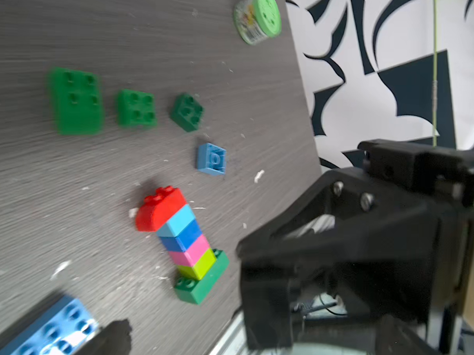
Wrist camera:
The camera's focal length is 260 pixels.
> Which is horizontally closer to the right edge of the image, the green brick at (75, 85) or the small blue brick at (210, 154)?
The small blue brick
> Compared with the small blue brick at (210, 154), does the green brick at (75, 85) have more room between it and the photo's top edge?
No
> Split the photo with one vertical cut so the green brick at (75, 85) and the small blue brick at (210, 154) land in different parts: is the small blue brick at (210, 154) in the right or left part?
Right
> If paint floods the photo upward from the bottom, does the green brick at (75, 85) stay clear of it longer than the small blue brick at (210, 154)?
Yes
